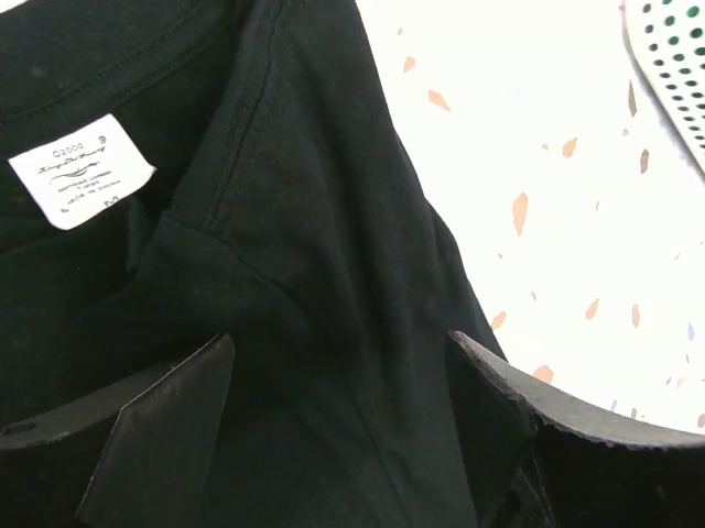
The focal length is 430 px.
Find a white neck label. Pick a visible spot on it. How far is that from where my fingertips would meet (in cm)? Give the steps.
Where the fingertips would meet: at (335, 338), depth ~ 14.8 cm
White neck label: at (83, 171), depth ~ 11.9 cm
Forward = object depth - fingertip depth = 11.9 - 14.8 = -2.9 cm
Right of the fingertips ~ -6.9 cm
Down from the fingertips ~ -5.1 cm
Distance = sqrt(forward**2 + right**2 + down**2) = sqrt((-2.9)**2 + (-6.9)**2 + (-5.1)**2) = 9.1 cm
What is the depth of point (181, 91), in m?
0.13
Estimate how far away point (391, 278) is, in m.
0.17
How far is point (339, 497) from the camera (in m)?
0.17
